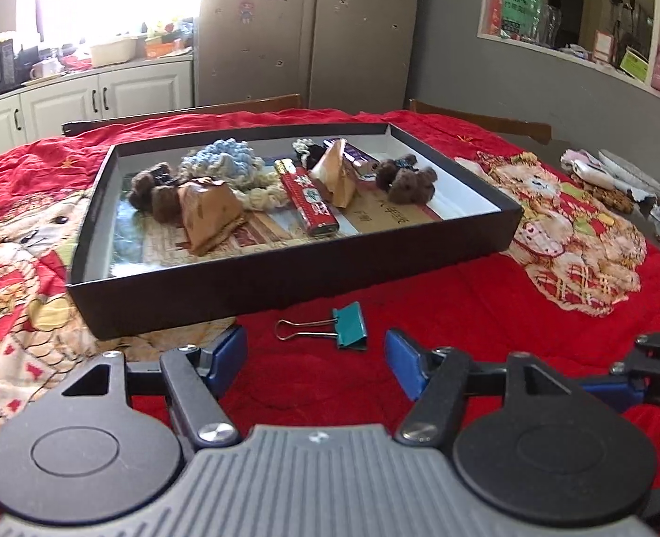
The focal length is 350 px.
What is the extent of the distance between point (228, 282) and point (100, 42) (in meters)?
1.773

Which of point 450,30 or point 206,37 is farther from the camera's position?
point 450,30

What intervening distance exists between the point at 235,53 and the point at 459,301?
1269 millimetres

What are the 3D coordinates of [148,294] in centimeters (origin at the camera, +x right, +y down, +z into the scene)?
(-9.2, 1.4, 16.0)

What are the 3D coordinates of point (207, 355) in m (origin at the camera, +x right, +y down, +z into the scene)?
(-0.039, 0.029, 0.106)

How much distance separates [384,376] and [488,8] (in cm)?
141.1

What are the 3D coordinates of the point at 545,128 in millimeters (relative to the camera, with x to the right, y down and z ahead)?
(622, -387, 800)

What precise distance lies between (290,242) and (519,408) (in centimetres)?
20.1

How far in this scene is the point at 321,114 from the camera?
0.524 m

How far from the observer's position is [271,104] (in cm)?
58.8

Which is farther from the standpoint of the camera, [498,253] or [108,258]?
[498,253]

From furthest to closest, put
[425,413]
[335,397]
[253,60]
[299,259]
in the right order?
[253,60], [299,259], [335,397], [425,413]

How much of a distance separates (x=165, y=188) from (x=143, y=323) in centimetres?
11.1

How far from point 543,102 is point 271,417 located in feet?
3.983

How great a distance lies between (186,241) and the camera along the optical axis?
23.5cm

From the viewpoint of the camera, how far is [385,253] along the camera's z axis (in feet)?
0.694

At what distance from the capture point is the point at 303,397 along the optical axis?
0.522 ft

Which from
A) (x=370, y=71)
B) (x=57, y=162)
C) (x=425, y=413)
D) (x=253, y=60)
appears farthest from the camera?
(x=370, y=71)

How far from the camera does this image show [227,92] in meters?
1.173

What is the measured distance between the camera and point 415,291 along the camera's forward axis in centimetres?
22.6

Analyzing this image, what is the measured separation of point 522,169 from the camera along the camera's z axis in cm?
45.7

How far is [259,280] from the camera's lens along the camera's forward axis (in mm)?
184

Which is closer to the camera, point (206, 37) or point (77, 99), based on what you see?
point (206, 37)
